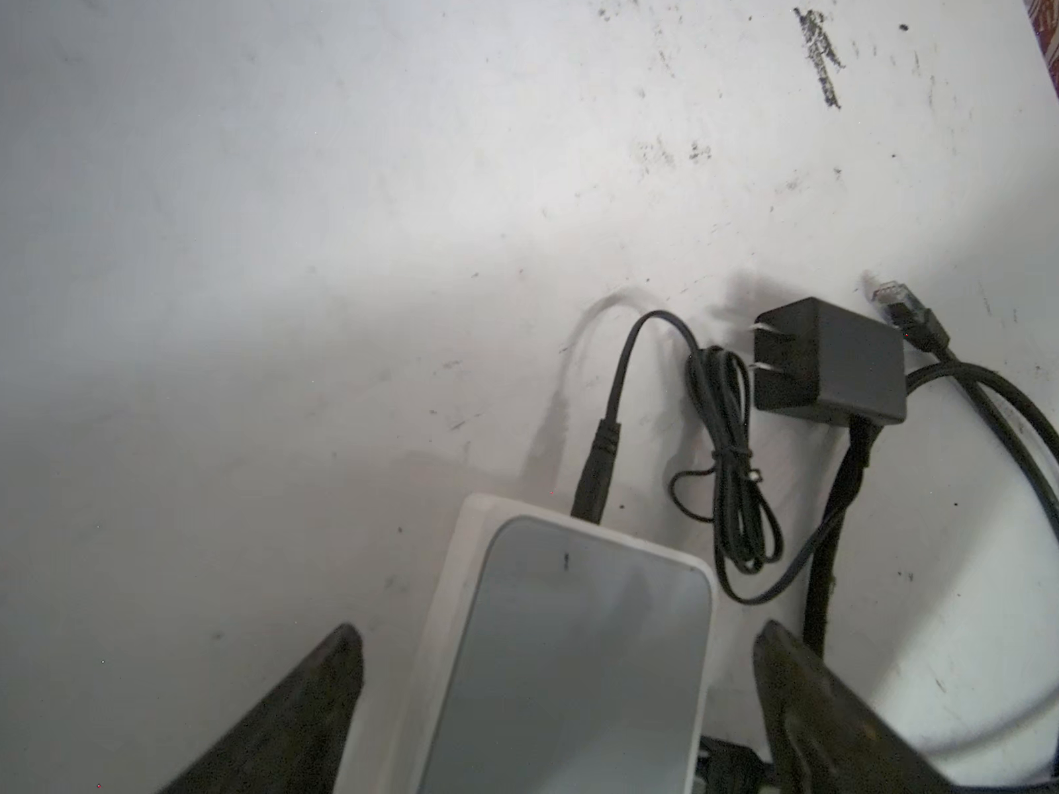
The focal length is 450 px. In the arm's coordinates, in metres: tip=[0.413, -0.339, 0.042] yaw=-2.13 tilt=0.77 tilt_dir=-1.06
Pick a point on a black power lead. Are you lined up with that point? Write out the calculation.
Black power lead: pixel (599, 468)
Going straight down, the gripper lands at: (508, 611)
Error right in the image ≈ 0.025 m
Error up in the image ≈ 0.035 m
Image right, in the arm's axes = (cos(yaw), sin(yaw)) = (cos(-2.13), sin(-2.13)) = (-0.531, -0.848)
Image up, in the arm's axes = (-sin(yaw), cos(yaw)) = (0.848, -0.531)
Move = error right × image right + error up × image up = 0.025 × (-0.531, -0.848) + 0.035 × (0.848, -0.531) = (0.016, -0.040) m
Goal = tip + move = (0.413, -0.339) + (0.016, -0.040) = (0.429, -0.379) m
Distance to move = √(0.016² + (-0.040)²) = 0.043 m
Lined up (within 0.02 m)? 0.043 ≥ 0.02, so no
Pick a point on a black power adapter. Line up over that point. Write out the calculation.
Black power adapter: pixel (831, 362)
Going straight down, the gripper lands at: (508, 611)
Error right in the image ≈ 0.100 m
Error up in the image ≈ 0.067 m
Image right, in the arm's axes = (cos(yaw), sin(yaw)) = (cos(-2.13), sin(-2.13)) = (-0.531, -0.848)
Image up, in the arm's axes = (-sin(yaw), cos(yaw)) = (0.848, -0.531)
Move = error right × image right + error up × image up = 0.100 × (-0.531, -0.848) + 0.067 × (0.848, -0.531) = (0.004, -0.120) m
Goal = tip + move = (0.413, -0.339) + (0.004, -0.120) = (0.417, -0.459) m
Distance to move = √(0.004² + (-0.120)²) = 0.120 m
Lined up before moving (within 0.02 m)? 0.120 ≥ 0.02, so no
